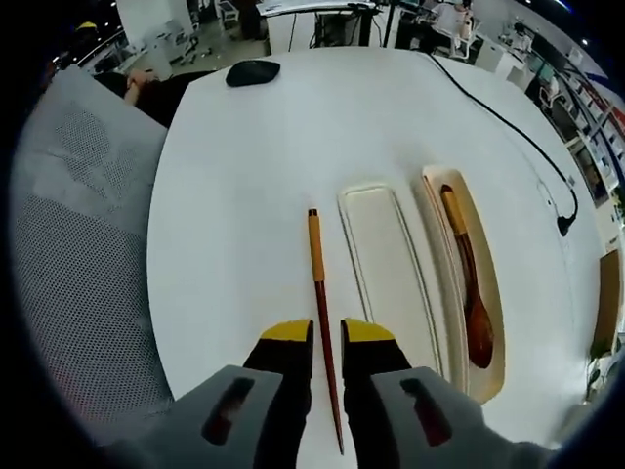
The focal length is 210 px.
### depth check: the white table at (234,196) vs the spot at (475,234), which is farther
the white table at (234,196)

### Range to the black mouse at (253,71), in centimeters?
approx. 25cm

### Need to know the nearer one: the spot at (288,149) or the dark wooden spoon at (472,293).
the dark wooden spoon at (472,293)

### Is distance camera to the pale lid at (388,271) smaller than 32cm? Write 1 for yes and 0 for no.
1

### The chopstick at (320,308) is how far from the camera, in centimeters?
approx. 15cm

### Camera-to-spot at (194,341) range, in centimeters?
approx. 14cm

